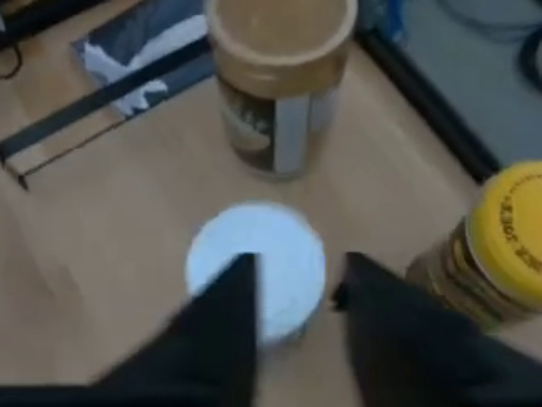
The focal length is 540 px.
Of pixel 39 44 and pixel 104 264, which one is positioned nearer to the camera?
pixel 104 264

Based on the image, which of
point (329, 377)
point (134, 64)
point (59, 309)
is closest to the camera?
point (329, 377)

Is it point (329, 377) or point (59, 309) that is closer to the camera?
point (329, 377)

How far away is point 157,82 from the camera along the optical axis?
31.1 cm

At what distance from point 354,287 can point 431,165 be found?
0.726 ft

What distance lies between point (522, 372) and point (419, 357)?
0.012m

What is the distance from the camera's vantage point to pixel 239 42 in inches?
8.13

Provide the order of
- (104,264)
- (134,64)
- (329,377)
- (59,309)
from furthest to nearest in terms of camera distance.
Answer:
(134,64) > (59,309) > (104,264) > (329,377)

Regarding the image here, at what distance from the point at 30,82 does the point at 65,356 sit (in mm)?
256

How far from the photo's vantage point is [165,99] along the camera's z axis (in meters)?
0.312

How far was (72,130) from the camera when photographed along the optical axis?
0.309 m

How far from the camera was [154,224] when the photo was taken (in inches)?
11.40

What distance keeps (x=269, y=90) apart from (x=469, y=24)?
142.9cm

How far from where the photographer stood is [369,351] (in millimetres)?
89

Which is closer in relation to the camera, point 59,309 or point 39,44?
point 59,309

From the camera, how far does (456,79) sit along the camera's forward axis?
55.09 inches

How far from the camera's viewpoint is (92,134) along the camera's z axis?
30.6 centimetres

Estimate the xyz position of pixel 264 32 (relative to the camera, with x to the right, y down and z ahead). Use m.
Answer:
(-0.003, -0.068, 0.211)

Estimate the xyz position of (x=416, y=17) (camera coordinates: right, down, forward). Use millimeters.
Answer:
(393, -507, 1467)

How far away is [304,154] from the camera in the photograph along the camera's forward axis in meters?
0.267

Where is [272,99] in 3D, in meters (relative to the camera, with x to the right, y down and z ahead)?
(0.000, -0.042, 0.218)

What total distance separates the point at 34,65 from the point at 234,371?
1.678 ft

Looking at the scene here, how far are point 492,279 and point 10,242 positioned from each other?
38.5 centimetres
